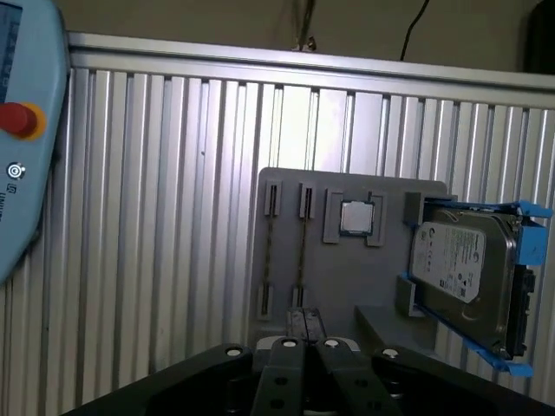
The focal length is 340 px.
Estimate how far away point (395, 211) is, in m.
0.37
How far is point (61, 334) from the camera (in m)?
0.38
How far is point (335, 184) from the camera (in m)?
0.37
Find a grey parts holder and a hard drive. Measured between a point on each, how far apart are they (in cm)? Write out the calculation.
Grey parts holder: pixel (315, 263), depth ≈ 37.3 cm
Hard drive: pixel (477, 288), depth ≈ 26.0 cm
Offset in the image plane ≈ 11.2 cm
Depth offset = 37.3 − 26.0 = 11.3 cm
Straight-line distance = √(offset in the image plane² + depth offset²) = √(11.2² + 11.3²) = 15.9 cm
